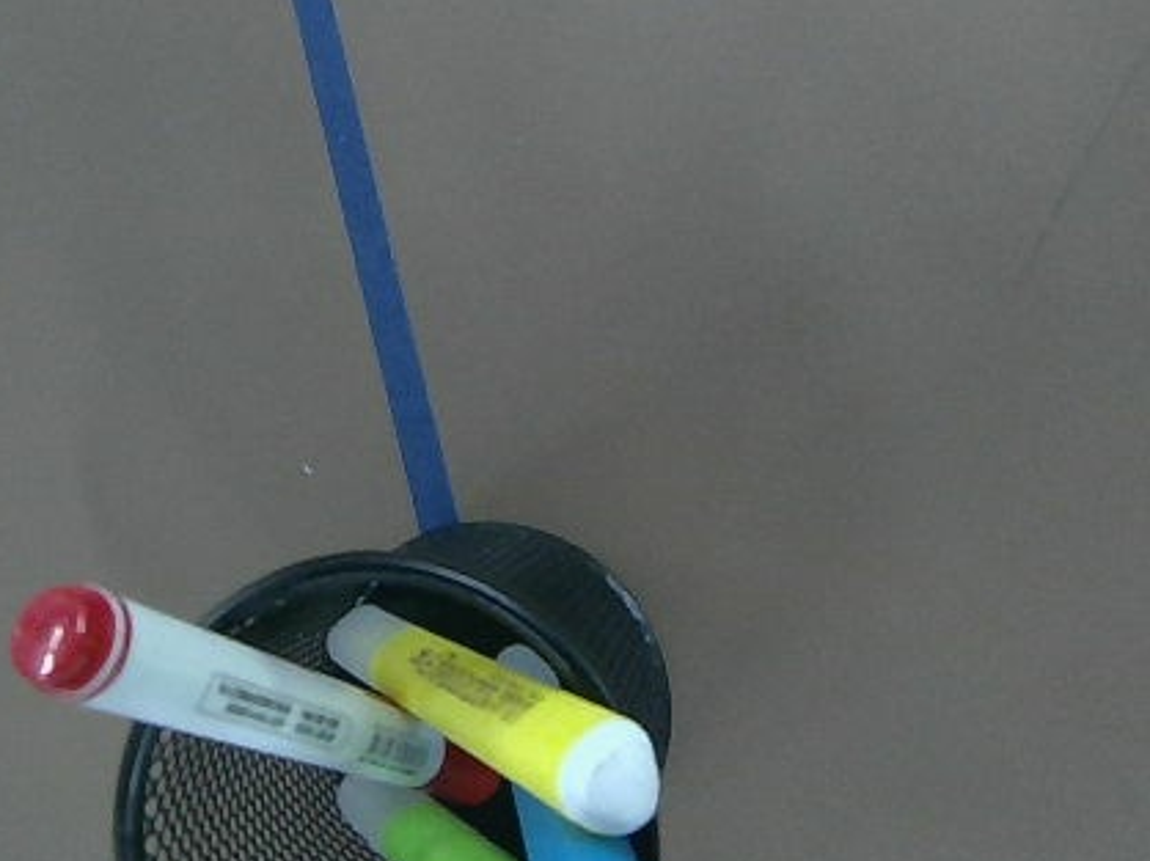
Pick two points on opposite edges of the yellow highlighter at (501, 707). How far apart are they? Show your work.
Physical size ≈ 1.4 cm
Endpoints: (472, 753), (522, 674)
Size in pixels = √((522 - 472)² + (753 - 674)²) = 93 px
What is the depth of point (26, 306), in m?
0.33
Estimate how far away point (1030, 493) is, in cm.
28.0
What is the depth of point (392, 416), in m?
0.31
